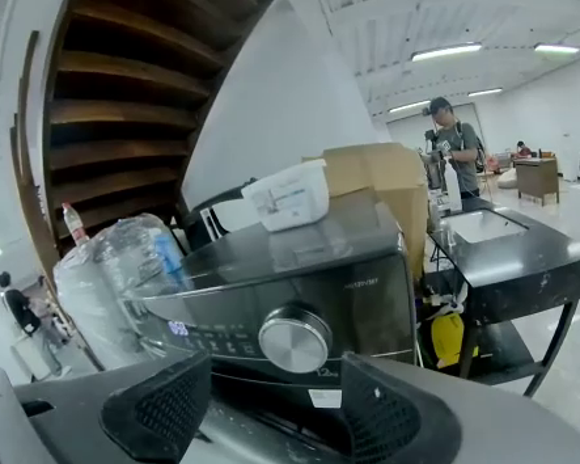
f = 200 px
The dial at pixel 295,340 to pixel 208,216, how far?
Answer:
1.217 m
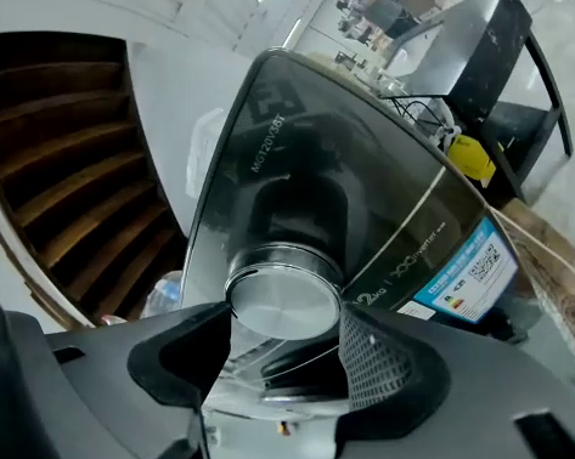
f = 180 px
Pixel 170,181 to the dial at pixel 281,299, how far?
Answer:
1.858 m
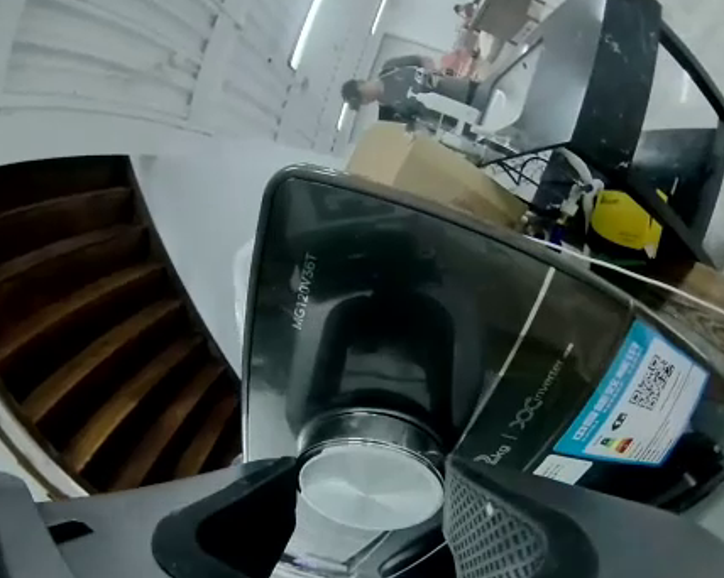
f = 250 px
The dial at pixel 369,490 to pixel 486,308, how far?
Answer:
0.082 m
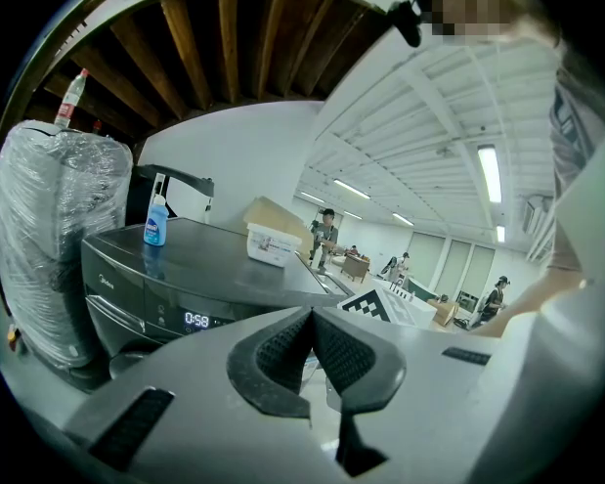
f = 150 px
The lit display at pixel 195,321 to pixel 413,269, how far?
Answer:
6.143 m
